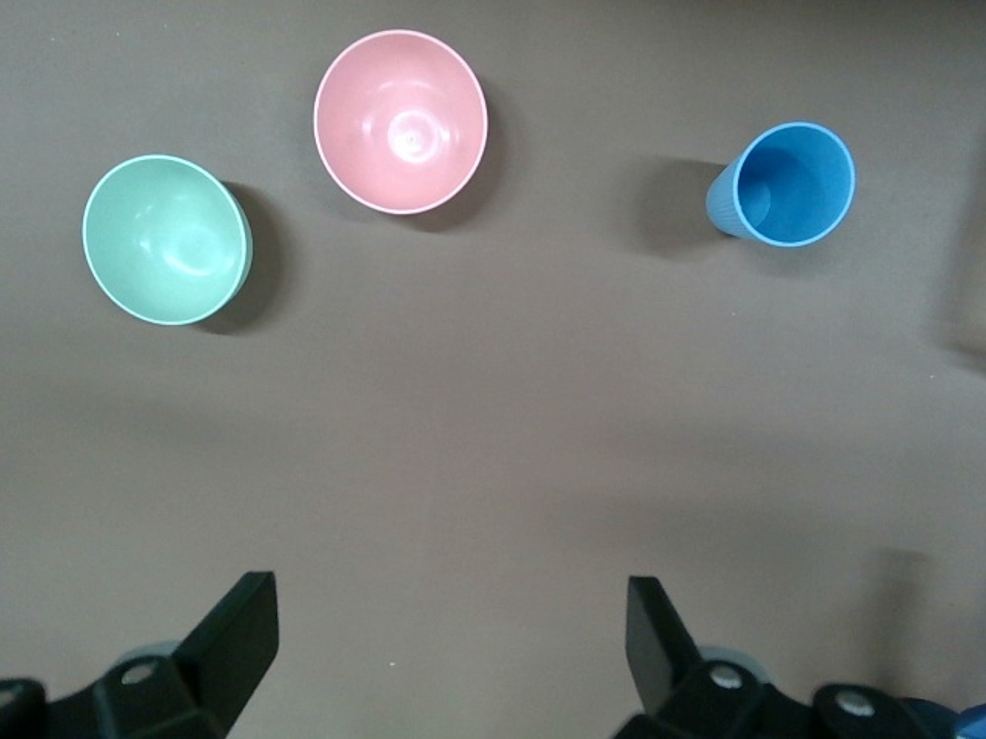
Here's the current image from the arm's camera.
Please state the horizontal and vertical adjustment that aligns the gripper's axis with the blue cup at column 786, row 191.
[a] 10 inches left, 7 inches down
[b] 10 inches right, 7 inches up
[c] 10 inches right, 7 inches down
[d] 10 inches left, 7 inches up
[b]
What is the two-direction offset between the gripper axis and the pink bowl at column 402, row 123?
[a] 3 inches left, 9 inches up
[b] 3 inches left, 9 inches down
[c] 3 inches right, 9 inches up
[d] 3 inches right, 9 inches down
[a]
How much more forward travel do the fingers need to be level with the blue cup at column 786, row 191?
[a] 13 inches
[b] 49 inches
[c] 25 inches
[a]
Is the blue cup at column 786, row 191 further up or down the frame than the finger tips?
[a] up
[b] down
[a]
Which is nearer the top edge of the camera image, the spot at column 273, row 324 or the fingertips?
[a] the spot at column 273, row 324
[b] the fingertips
[a]
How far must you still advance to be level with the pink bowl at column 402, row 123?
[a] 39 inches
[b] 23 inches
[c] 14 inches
[c]
